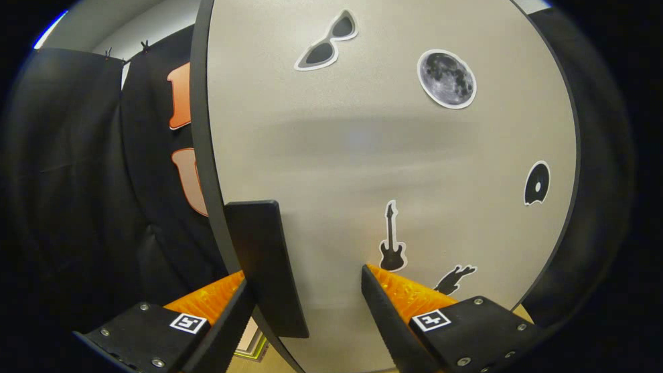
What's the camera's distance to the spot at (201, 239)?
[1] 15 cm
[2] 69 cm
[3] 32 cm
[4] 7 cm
2

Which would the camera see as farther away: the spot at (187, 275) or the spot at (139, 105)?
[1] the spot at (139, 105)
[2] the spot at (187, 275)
2

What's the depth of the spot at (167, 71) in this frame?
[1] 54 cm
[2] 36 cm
1

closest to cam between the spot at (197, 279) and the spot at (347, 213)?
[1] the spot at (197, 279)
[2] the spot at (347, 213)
2

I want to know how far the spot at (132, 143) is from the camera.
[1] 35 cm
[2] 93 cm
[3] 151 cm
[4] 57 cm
4

